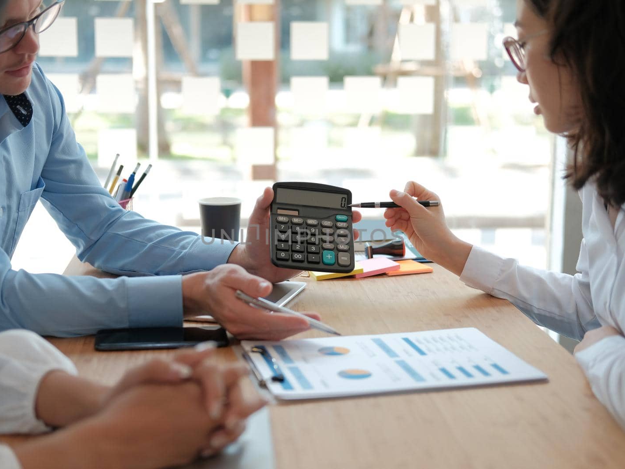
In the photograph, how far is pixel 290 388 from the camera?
0.89 metres

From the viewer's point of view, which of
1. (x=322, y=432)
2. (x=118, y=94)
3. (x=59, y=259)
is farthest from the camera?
(x=59, y=259)

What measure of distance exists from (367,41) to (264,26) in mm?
408

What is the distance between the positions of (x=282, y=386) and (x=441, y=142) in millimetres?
2082

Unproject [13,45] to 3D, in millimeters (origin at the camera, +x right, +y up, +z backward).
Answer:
(-557, 352, -1275)

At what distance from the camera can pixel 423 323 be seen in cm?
118

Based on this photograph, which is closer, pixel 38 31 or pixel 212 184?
pixel 38 31

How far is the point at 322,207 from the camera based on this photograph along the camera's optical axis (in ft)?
4.56

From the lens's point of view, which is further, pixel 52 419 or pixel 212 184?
pixel 212 184

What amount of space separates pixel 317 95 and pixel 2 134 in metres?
1.41

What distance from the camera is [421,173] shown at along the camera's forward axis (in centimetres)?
283

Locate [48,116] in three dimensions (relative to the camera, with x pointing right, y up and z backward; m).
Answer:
(-0.58, 0.26, -1.52)

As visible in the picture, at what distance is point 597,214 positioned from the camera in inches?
47.5

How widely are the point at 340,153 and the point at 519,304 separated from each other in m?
1.47

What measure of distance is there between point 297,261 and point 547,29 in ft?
1.95

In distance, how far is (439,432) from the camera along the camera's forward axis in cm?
80

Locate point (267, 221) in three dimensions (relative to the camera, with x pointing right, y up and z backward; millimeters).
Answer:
(-93, 26, -1406)

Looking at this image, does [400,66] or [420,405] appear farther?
[400,66]

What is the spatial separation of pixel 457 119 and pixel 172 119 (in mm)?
1148

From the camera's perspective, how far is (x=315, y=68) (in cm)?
259

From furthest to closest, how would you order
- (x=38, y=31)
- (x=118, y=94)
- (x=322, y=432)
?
(x=118, y=94) > (x=38, y=31) > (x=322, y=432)

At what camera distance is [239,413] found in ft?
2.50

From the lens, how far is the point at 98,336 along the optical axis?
3.59 ft
